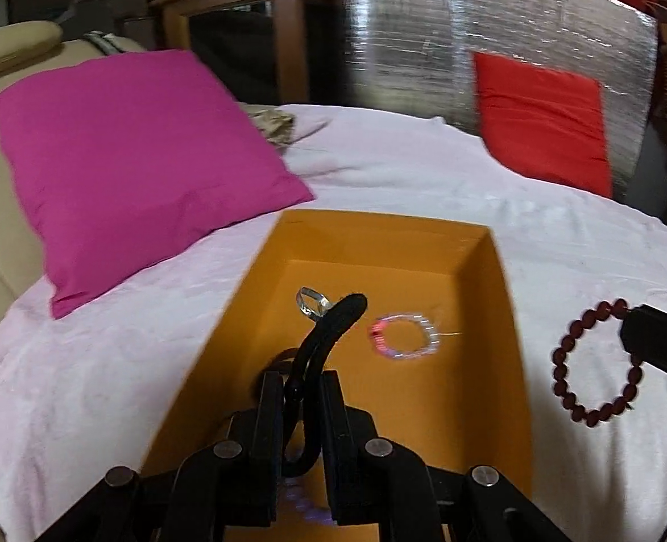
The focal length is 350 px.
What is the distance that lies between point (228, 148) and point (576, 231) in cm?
53.6

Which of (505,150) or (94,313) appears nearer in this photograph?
(94,313)

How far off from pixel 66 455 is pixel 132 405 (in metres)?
0.076

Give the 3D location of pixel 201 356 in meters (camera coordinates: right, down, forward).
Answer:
(-0.080, 0.052, 0.199)

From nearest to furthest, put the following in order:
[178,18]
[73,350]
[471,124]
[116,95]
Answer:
[73,350] < [116,95] < [178,18] < [471,124]

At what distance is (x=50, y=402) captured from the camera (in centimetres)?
21.9

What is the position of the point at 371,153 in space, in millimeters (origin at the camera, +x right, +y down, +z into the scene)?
(70, -210, 598)

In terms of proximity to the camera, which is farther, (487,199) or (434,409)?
(487,199)

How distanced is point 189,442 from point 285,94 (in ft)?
2.929

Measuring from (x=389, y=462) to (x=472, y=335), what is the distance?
22.7cm

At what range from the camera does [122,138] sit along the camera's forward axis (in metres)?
0.345

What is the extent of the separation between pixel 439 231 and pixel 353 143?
0.354 metres

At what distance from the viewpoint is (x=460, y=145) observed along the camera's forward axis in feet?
2.016

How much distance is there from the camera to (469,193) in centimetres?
55.8

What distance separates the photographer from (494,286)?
0.262 m

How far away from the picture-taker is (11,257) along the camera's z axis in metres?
0.301

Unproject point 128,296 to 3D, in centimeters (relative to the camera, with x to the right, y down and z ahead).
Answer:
(-22.2, 2.6, 33.3)

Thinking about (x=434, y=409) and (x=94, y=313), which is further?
(x=94, y=313)

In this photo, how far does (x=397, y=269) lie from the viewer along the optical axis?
0.348m

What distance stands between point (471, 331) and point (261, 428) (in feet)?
0.772

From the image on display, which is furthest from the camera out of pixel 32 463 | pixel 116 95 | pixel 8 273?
pixel 116 95

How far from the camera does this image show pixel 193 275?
0.365 m

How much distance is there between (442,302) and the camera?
1.019 ft
